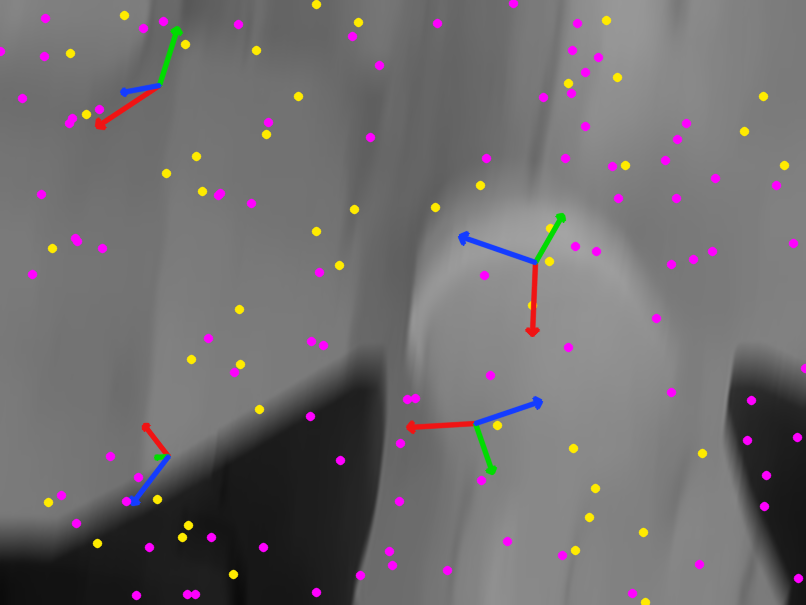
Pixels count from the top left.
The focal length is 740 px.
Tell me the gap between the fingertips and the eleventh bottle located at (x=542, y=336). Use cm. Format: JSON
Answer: {"value_cm": 1.6}
